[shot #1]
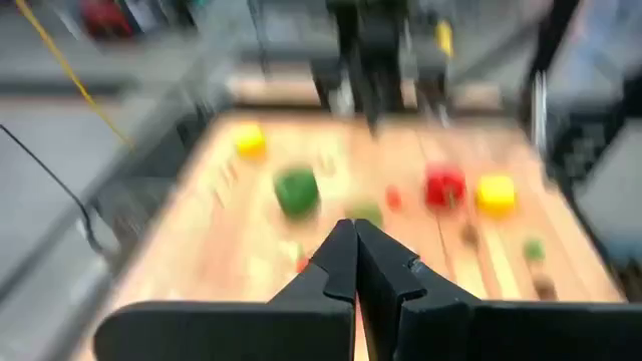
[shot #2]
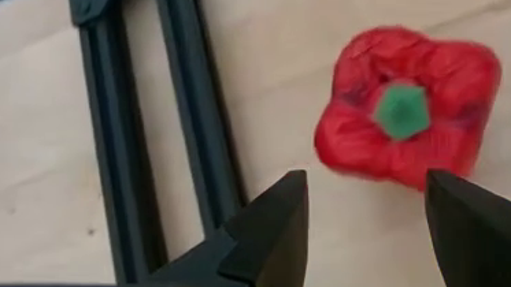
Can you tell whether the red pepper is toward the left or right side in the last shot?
right
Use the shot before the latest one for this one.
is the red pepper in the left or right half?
right
